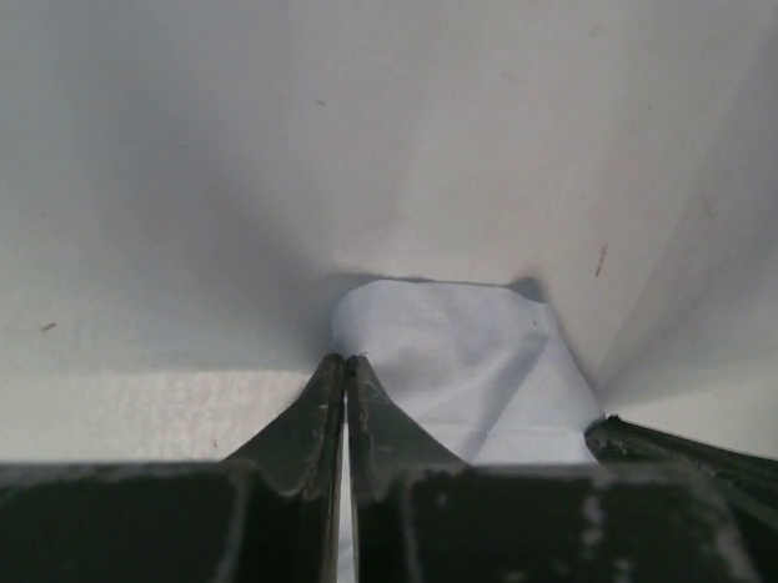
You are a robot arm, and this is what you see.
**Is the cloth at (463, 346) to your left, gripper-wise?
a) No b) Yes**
a

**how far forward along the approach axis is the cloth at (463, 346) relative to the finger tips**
0.4 inches.

